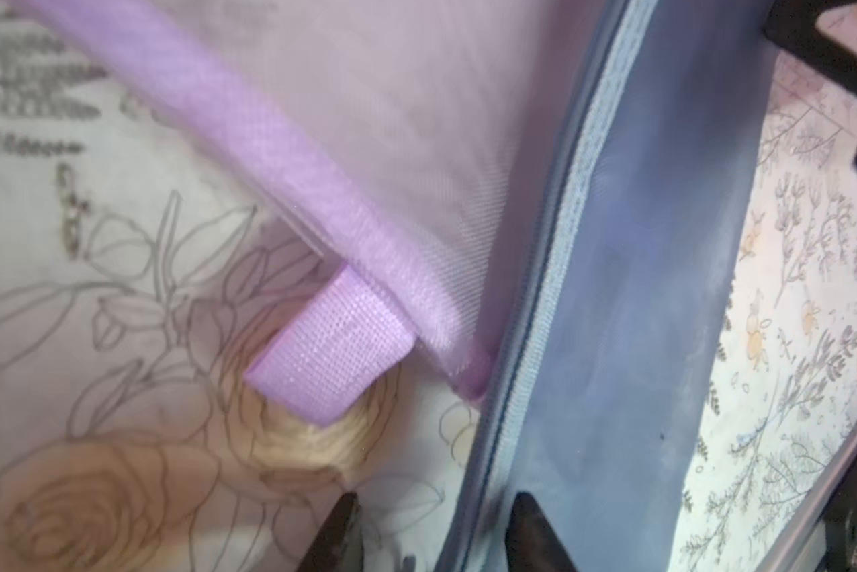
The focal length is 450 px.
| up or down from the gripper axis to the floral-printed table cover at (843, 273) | down |
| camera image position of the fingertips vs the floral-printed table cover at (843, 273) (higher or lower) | lower |
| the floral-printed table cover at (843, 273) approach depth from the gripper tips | 6.1 in |
